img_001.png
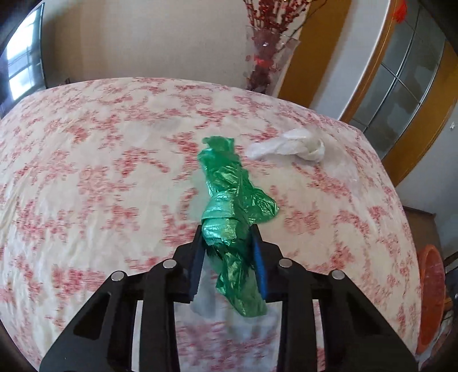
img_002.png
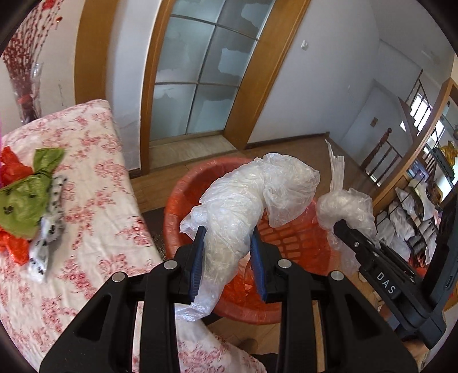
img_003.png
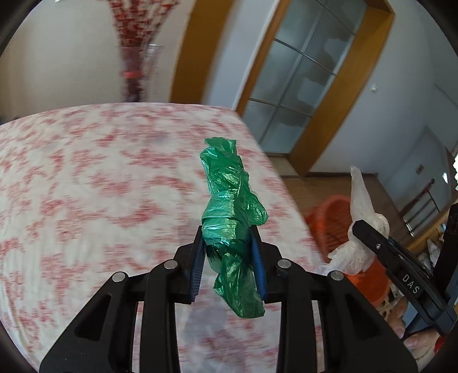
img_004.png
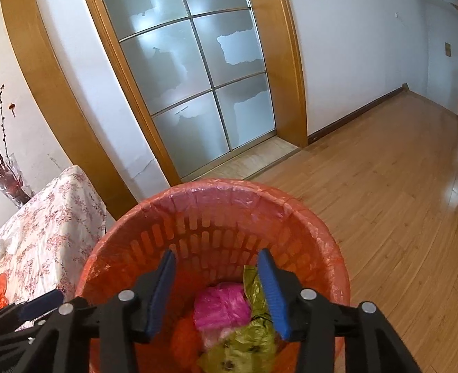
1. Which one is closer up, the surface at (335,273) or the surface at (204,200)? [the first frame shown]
the surface at (335,273)
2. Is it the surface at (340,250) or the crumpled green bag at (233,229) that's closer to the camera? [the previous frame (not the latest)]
the crumpled green bag at (233,229)
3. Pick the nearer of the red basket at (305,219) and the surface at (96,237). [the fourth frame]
the red basket at (305,219)
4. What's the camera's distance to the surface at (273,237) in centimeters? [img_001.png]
~14 centimeters
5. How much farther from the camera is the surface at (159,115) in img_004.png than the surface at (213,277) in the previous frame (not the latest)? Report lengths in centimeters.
104 centimeters
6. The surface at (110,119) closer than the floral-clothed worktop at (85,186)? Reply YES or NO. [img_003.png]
NO
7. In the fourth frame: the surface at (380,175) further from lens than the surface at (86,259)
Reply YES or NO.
YES
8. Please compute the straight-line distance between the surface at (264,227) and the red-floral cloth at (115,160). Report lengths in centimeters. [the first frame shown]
~16 centimeters
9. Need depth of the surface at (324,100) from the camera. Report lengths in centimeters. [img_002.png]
~212 centimeters
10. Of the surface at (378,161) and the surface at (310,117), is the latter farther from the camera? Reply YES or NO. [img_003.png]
NO
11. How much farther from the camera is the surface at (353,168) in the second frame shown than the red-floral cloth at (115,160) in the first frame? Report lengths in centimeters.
275 centimeters
